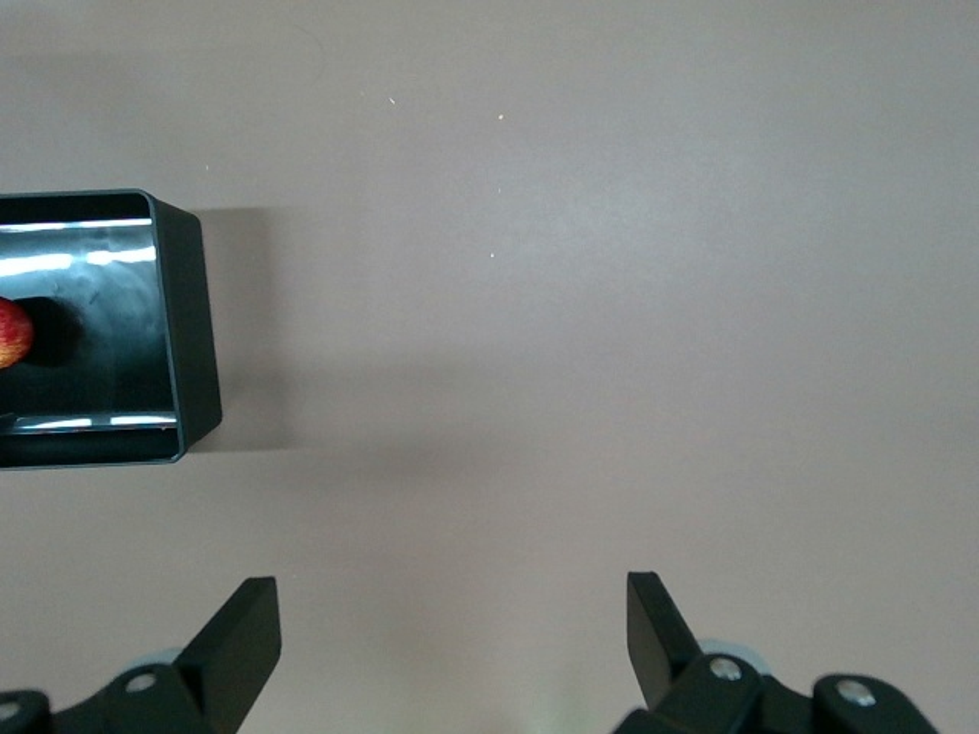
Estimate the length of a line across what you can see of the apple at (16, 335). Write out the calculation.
True span ≈ 5.7 cm
Edge pixels: (16, 305), (16, 363)
Span in pixels = 363 - 305 = 58 px
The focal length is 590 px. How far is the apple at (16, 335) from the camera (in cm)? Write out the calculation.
Distance from the camera = focal length * true span / span in pixels = 590 * 5.7 / 58 = 58.0 cm
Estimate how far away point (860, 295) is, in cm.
59.7
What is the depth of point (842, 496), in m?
0.629
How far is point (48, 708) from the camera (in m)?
0.103
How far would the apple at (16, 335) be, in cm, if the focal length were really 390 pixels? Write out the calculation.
Distance from the camera = focal length * true span / span in pixels = 390 * 5.7 / 58 = 38.3 cm
